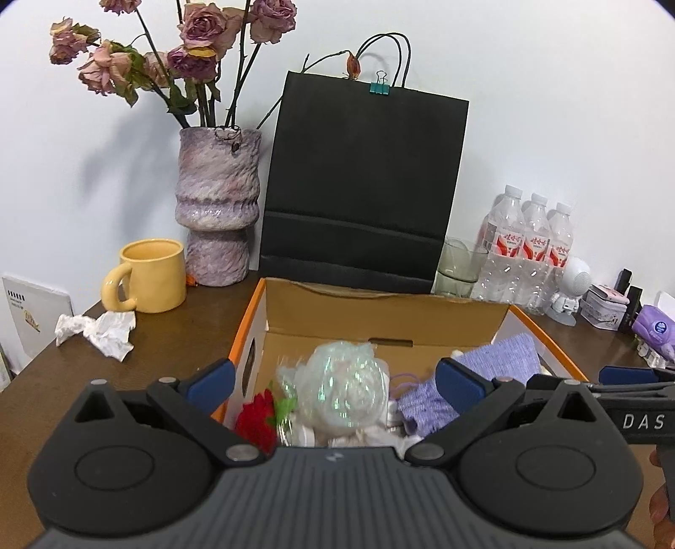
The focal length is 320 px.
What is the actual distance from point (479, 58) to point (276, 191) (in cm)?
43.2

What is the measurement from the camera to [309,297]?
36.4 cm

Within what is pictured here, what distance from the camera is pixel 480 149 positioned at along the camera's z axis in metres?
0.481

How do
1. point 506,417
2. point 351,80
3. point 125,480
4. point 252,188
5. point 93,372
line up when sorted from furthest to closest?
point 252,188, point 351,80, point 93,372, point 506,417, point 125,480

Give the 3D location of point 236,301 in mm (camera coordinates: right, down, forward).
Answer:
(-145, 26, 446)

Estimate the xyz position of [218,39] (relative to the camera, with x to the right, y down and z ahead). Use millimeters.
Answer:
(-132, -273, 257)

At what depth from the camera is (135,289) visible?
0.354m

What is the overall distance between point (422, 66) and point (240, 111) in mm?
320

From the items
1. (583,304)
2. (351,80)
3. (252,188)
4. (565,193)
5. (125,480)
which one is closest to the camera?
(125,480)

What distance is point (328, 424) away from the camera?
0.580ft

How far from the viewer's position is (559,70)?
0.395 metres

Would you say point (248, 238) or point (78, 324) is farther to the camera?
point (248, 238)

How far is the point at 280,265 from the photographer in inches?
17.64

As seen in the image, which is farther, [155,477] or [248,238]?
[248,238]

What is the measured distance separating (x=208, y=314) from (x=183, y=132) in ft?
0.857

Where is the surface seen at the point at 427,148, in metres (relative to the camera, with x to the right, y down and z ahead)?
(0.122, -0.179, 0.382)

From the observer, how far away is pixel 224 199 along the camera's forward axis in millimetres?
408

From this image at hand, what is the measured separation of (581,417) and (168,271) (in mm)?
424

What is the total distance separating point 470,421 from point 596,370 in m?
0.515

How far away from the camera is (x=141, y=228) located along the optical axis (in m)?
0.548

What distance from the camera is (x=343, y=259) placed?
448 millimetres

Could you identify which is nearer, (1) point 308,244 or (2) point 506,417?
(2) point 506,417

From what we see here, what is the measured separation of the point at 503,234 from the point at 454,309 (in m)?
0.208
